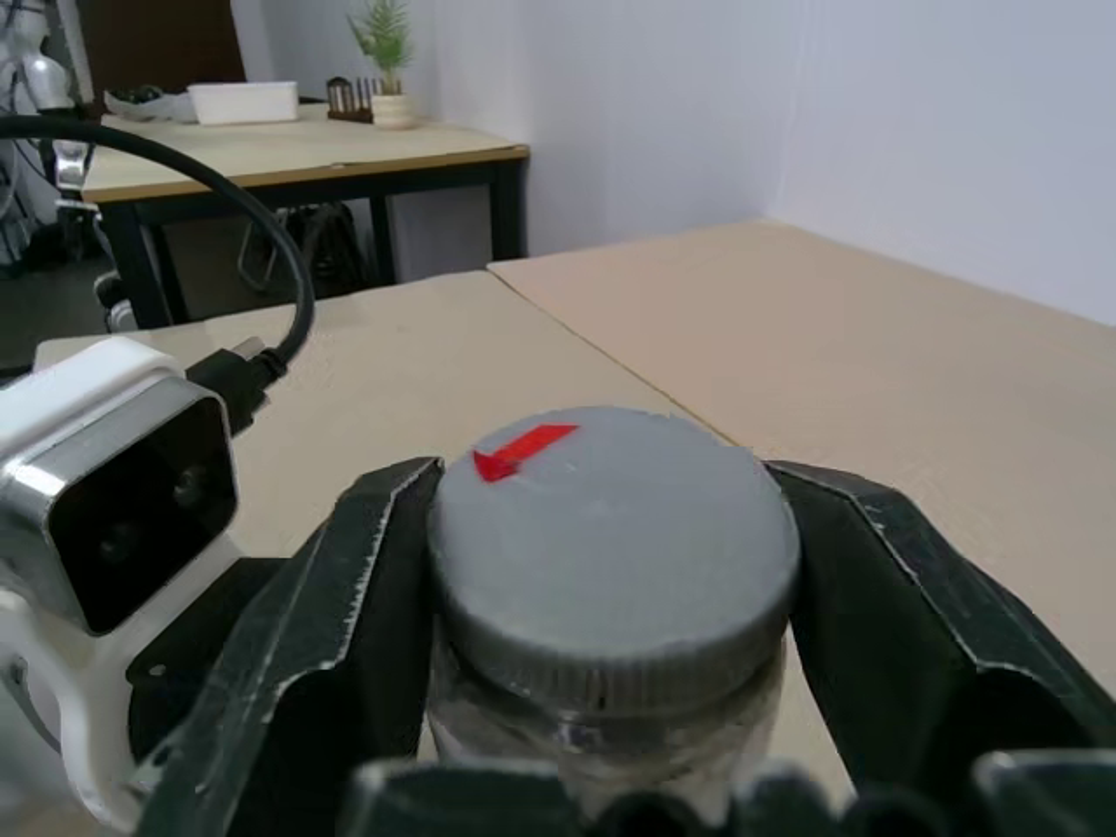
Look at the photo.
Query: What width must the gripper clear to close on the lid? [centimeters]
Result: 4.2 cm
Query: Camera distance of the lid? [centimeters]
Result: 8.1 cm
